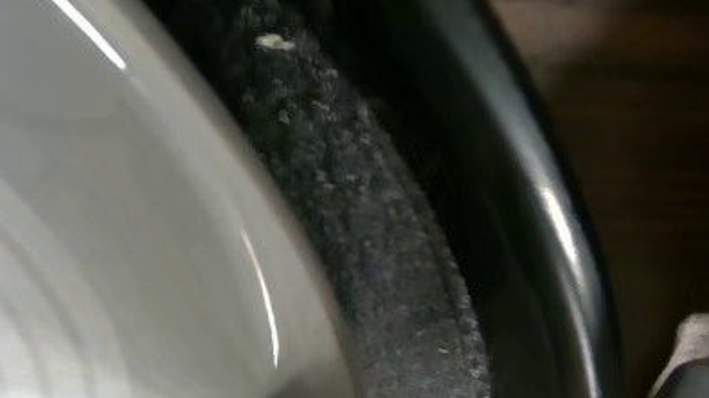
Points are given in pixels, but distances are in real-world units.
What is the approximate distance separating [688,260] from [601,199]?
0.069ft

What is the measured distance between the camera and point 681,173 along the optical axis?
86 millimetres

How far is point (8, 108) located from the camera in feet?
0.219

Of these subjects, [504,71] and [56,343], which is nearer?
[504,71]

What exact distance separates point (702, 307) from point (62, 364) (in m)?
0.106

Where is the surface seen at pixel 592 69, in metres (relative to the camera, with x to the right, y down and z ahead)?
(0.030, -0.016, 0.075)

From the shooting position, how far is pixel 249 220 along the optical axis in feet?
0.246

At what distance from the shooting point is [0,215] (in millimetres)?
74

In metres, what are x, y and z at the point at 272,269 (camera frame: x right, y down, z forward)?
(-0.011, 0.010, 0.078)

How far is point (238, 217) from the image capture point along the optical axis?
0.074 m

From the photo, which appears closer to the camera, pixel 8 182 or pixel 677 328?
pixel 8 182

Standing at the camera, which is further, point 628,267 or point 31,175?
point 628,267

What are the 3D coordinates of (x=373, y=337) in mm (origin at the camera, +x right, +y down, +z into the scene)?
(3, 22, 90)

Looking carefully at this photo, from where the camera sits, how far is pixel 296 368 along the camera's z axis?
0.084 metres

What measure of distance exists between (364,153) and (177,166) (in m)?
0.024

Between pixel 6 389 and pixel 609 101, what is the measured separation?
0.102m

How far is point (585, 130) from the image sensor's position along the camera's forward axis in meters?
0.080

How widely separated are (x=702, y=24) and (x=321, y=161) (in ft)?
0.161

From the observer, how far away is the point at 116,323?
0.276ft

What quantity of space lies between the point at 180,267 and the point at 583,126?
0.188ft

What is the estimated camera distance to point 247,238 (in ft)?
0.249
